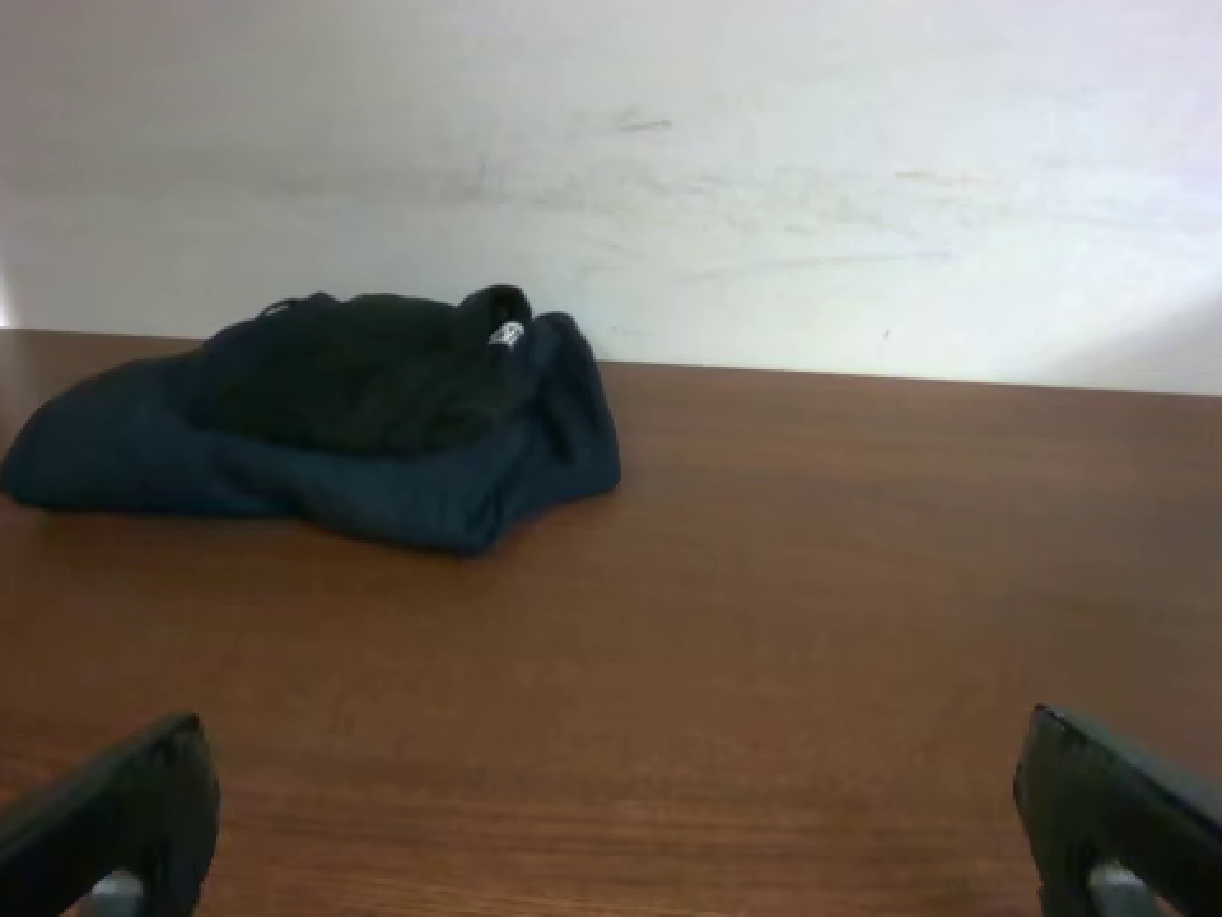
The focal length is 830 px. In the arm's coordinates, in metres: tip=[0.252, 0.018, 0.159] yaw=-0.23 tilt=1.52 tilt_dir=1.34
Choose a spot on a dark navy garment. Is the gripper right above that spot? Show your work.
Dark navy garment: at (108, 454)
Going straight down, the gripper lands: below the image
Gap right in the image ≈ -0.253 m
Gap up in the image ≈ 0.293 m
Image right, in the arm's axes = (cos(yaw), sin(yaw)) = (cos(-0.23), sin(-0.23)) = (0.974, -0.228)
Image up, in the arm's axes = (-sin(yaw), cos(yaw)) = (0.228, 0.974)
Move = gap right × image right + gap up × image up = -0.253 × (0.974, -0.228) + 0.293 × (0.228, 0.974) = (-0.180, 0.343) m
Target = tip + move = (0.252, 0.018) + (-0.180, 0.343) = (0.072, 0.361) m
Length of the move = √((-0.180)² + 0.343²) = 0.387 m
Lined up (within 0.02 m)? 0.387 ≥ 0.02, so no
